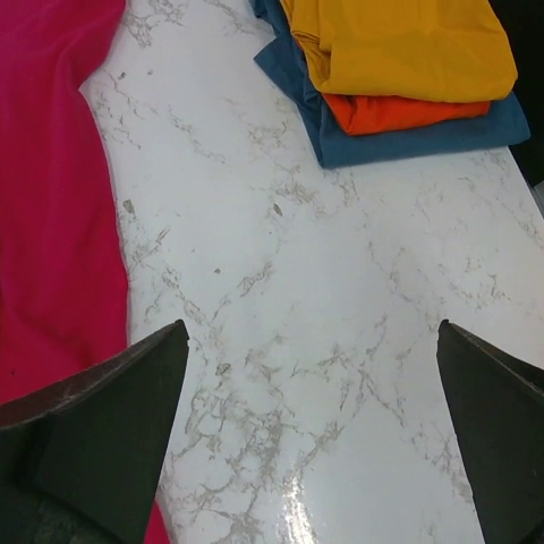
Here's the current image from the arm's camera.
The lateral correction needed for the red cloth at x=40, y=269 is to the left.
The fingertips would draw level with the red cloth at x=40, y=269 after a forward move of 13.7cm.
